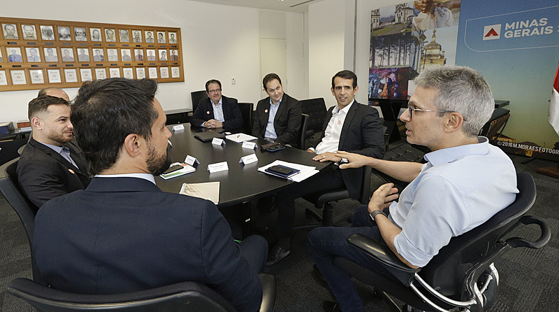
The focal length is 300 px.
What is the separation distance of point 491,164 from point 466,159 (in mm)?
98

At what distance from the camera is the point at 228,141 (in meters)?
3.03

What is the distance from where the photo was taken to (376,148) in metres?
2.52

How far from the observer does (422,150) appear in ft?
12.8

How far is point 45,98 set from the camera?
202 cm

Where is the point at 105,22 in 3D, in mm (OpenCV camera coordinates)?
(-3090, -2381, 5363)

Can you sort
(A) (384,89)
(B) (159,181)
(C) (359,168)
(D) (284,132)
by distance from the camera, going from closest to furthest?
(B) (159,181) → (C) (359,168) → (D) (284,132) → (A) (384,89)

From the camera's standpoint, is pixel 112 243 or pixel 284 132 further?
pixel 284 132

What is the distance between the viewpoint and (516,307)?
1865 mm

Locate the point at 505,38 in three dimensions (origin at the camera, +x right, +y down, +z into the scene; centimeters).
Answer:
(325, -170, 434)

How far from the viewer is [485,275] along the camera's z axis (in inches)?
53.0

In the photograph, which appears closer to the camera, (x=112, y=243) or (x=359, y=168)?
(x=112, y=243)

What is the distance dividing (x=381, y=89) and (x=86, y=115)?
5.76 m

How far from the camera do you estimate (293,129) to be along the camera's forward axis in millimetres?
3428

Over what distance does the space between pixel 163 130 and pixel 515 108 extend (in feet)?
17.1

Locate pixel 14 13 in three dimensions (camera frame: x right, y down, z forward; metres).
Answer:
(-4.06, -2.18, 4.61)

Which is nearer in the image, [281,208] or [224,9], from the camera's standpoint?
[281,208]

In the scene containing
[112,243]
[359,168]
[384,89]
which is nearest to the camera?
[112,243]

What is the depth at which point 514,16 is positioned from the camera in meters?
4.21

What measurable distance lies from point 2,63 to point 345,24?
5.82m

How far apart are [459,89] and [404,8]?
4.96 meters

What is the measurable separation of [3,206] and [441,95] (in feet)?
15.7

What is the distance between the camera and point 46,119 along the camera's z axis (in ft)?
6.39
